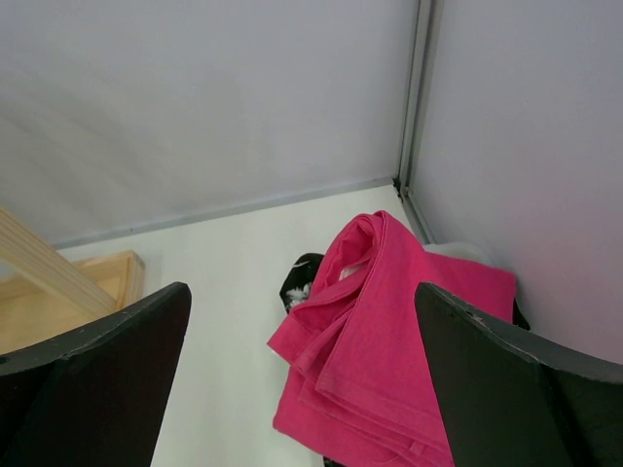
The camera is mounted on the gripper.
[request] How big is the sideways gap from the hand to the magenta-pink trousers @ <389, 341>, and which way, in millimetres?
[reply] right 79 millimetres
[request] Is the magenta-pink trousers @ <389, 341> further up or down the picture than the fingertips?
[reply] down
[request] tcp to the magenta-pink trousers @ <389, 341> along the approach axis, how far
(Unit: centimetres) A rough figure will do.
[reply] about 8 centimetres
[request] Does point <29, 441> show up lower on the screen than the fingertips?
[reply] yes
